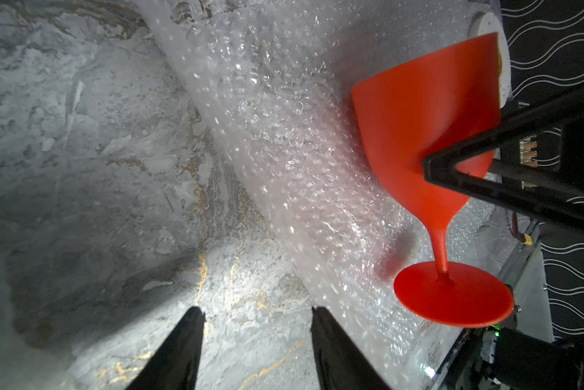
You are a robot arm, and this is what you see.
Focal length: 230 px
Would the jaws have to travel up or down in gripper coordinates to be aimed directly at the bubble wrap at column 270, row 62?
Up
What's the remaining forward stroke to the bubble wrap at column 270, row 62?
About 0.111 metres
